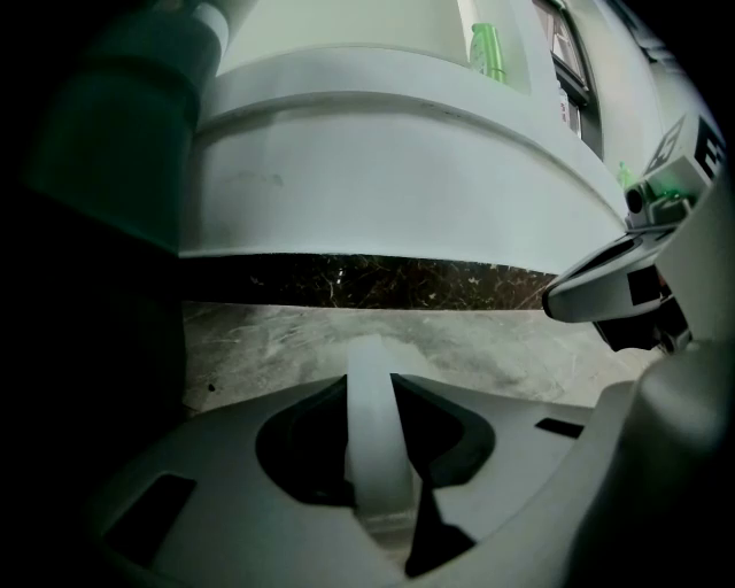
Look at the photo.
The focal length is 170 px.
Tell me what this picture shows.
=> A wide-angle view from a gripper shows a white curved-looking surface with a dark marbled band beneath it, a grey marbled floor, and a green container on the ledge above.
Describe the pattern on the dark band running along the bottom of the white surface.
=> It has a marbled pattern with thin, light veins and flecks over a dark background.
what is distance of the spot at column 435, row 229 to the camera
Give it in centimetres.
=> 25.0 centimeters.
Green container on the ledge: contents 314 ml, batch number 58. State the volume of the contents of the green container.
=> The green container's contents are 314 ml.
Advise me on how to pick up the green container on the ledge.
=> Grip it gently around its sides and lift it straight up so it doesn't tip off the ledge.
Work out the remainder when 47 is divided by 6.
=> The remainder is 5.
